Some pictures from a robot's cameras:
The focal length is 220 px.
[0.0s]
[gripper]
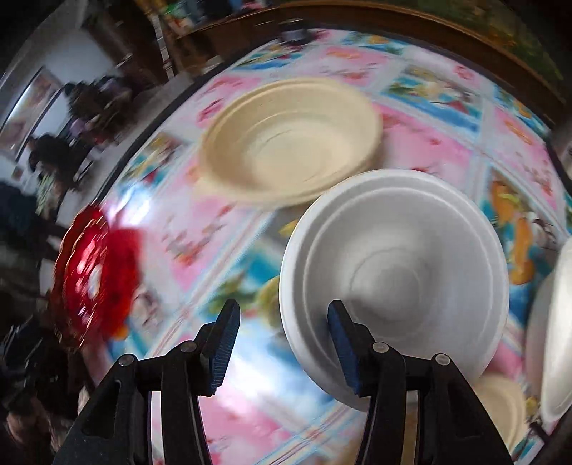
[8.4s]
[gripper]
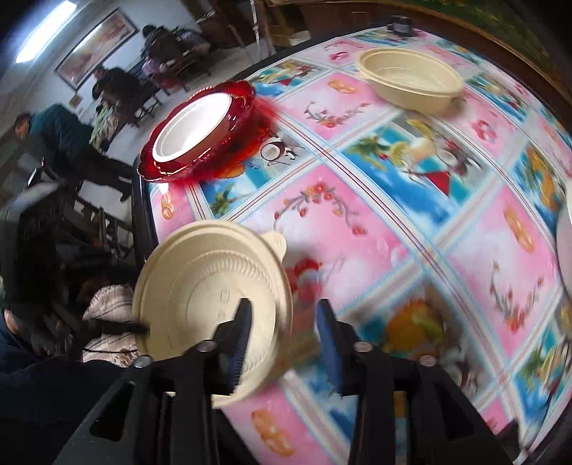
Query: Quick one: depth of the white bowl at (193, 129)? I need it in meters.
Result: 0.281 metres
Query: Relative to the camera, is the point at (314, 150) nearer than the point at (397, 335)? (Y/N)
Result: N
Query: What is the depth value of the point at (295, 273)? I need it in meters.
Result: 0.187 metres
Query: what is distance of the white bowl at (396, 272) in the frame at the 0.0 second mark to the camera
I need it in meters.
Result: 0.130 metres
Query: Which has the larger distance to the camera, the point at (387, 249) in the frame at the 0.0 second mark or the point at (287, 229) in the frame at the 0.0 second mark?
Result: The point at (287, 229) in the frame at the 0.0 second mark
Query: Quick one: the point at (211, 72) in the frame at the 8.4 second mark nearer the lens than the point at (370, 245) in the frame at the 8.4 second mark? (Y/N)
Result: N
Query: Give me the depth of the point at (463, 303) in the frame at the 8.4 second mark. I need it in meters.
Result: 0.129 metres
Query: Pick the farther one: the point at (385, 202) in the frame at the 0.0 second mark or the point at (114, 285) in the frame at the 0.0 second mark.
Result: The point at (114, 285) in the frame at the 0.0 second mark
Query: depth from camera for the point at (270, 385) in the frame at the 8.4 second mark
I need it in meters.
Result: 0.158 metres
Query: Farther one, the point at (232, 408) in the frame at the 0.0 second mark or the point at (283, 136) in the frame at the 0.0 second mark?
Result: The point at (283, 136) in the frame at the 0.0 second mark
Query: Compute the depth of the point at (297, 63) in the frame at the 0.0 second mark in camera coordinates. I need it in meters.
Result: 0.259 metres
